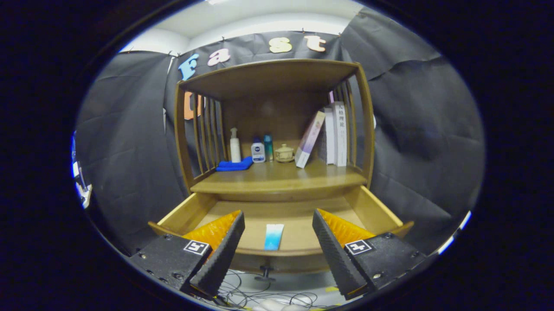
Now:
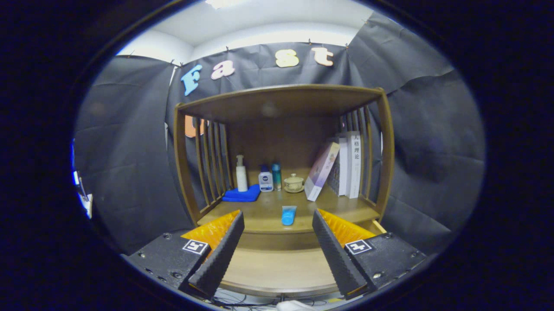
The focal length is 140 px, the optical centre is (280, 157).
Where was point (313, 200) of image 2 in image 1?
[302, 167]
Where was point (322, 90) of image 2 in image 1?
[306, 64]
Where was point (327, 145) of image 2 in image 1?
[314, 115]
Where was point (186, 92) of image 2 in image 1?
[183, 79]
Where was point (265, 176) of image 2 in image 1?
[258, 147]
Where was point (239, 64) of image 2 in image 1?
[234, 51]
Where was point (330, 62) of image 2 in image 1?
[323, 48]
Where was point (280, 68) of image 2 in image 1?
[274, 54]
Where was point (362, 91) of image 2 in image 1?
[341, 64]
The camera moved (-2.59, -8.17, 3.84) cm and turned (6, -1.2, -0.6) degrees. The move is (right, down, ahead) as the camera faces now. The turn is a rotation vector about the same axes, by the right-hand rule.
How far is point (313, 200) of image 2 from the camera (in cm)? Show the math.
Match in image 1: (302, 167)
Lens distortion: too large to triangulate
Depth ≈ 46.1 cm
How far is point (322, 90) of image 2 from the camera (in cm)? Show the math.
Match in image 1: (306, 64)
Lens distortion: too large to triangulate
Depth ≈ 27.8 cm
